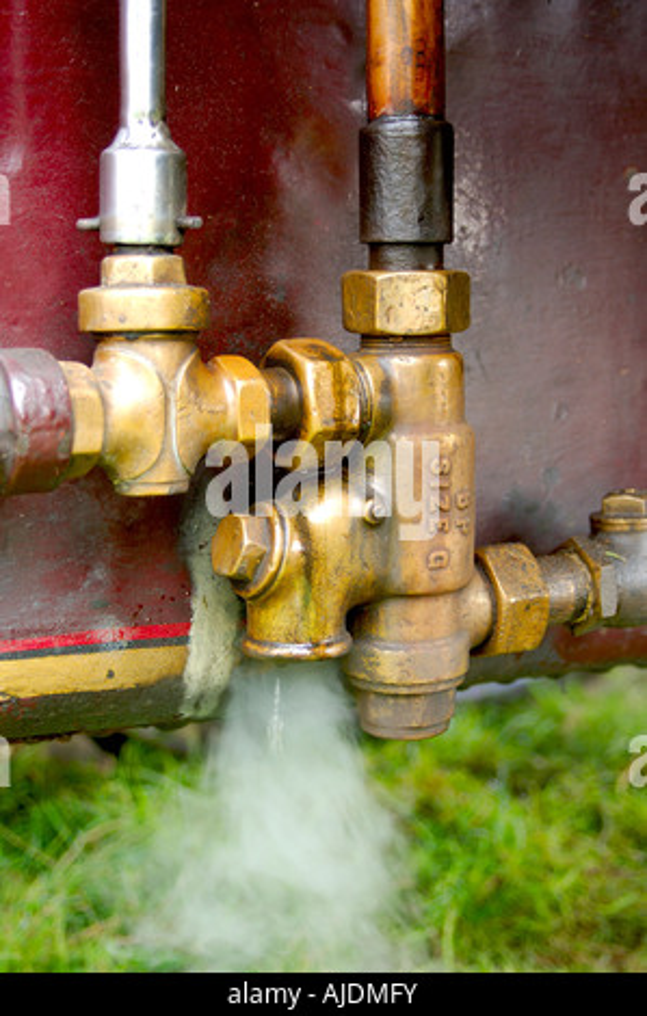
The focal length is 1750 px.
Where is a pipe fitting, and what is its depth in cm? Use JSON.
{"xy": [301, 569], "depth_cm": 67.7}
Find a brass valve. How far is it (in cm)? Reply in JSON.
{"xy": [156, 381], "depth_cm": 65.0}
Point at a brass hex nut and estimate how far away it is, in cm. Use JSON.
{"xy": [405, 303], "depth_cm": 68.7}
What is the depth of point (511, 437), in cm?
82.3
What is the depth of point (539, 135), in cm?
79.3
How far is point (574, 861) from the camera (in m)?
0.843
